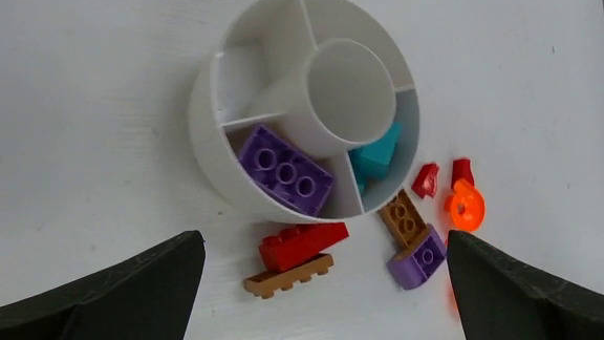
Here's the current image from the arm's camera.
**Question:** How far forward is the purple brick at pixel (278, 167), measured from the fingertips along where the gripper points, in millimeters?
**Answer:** 88 millimeters

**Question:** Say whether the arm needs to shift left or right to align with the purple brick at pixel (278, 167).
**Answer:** Left

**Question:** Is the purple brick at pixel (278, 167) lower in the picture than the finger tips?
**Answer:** No

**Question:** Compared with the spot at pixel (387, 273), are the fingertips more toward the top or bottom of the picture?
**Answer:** Top

